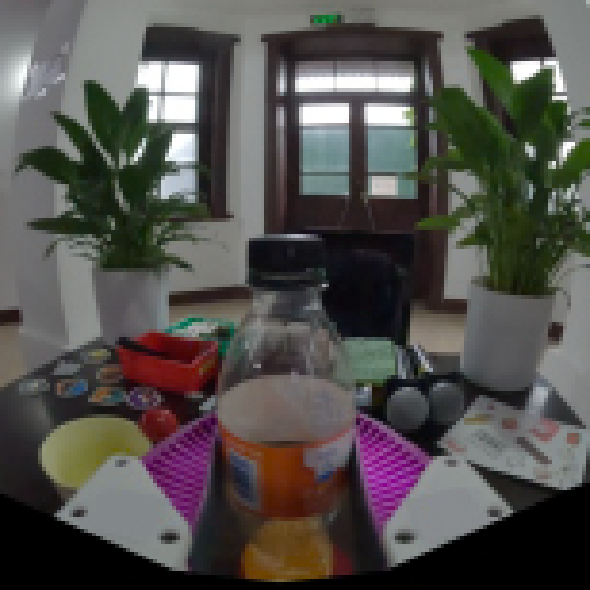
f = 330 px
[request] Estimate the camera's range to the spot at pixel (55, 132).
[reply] 957 mm, roughly.
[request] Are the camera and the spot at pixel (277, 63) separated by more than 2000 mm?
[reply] Yes.
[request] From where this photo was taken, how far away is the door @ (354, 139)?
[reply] Roughly 3290 mm.
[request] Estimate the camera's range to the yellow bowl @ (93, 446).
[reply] It's 232 mm away.
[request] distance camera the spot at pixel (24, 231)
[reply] It's roughly 1102 mm from the lens.
